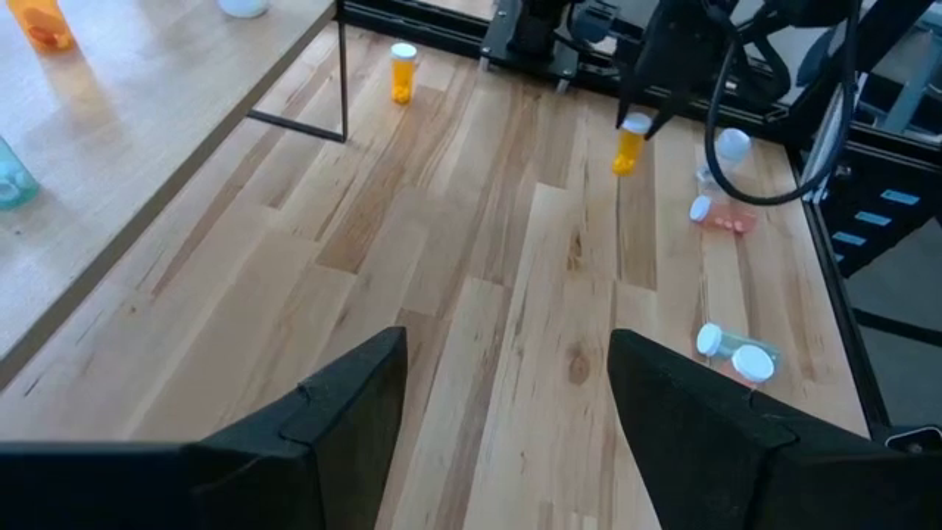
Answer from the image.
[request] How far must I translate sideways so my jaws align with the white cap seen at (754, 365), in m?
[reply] That's 0.192 metres right.
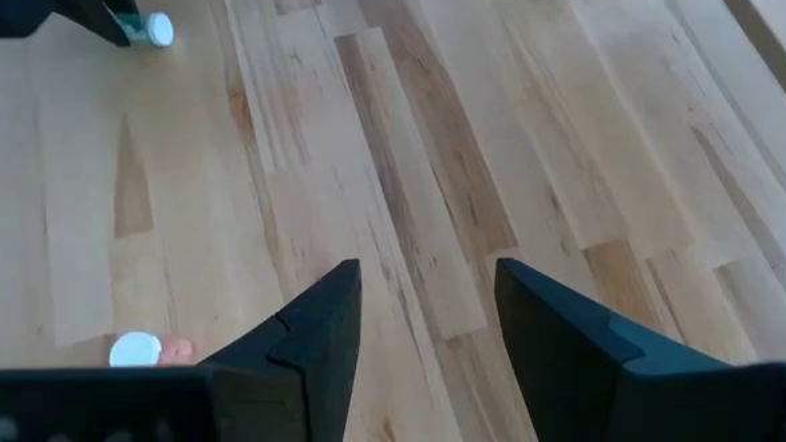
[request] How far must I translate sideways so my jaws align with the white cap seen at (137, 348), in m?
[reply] That's 0.163 metres left.
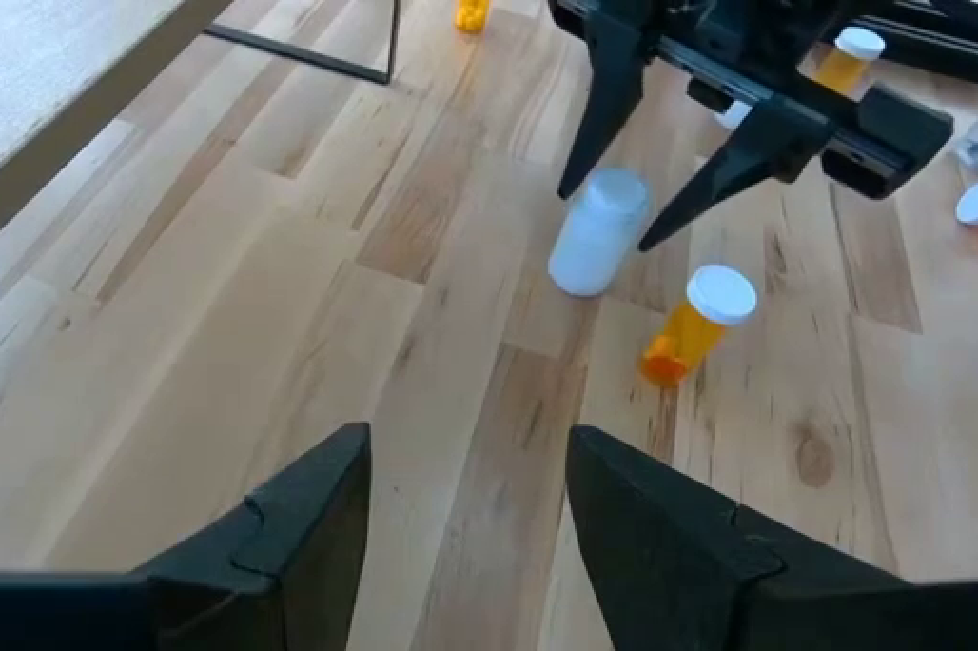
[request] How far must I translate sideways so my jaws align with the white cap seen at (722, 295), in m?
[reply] That's 0.110 metres right.
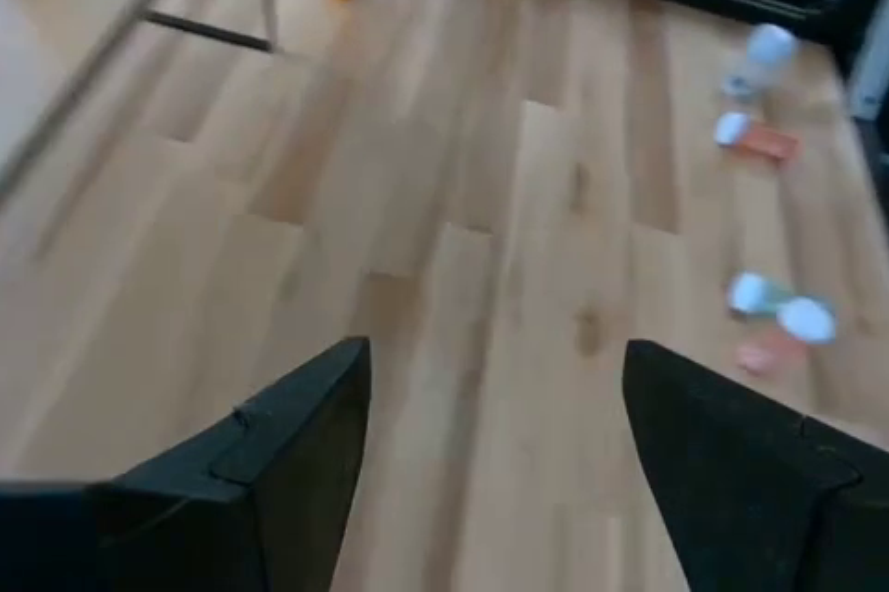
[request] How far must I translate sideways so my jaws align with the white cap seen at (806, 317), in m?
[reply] That's 0.197 metres right.
